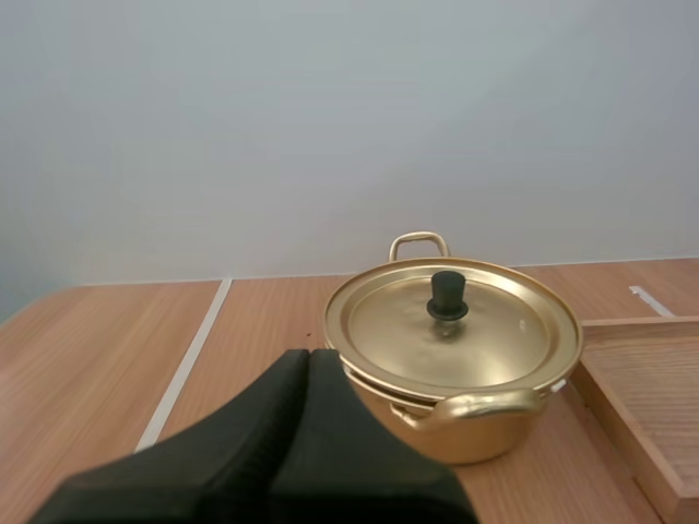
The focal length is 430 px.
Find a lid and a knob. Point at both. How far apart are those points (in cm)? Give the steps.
Lid: at (438, 328), depth ~ 27.7 cm
Knob: at (445, 306), depth ~ 28.2 cm
Difference across the image ~ 1.5 cm
Depth difference = 28.2 - 27.7 = 0.5 cm
Total distance = sqrt(difference across the image**2 + depth difference**2) = sqrt(1.5**2 + 0.5**2) = 1.6 cm
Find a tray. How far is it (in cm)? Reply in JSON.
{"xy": [637, 373], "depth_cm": 32.4}
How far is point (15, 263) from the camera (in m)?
0.498
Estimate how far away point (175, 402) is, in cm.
32.7
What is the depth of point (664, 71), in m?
0.414
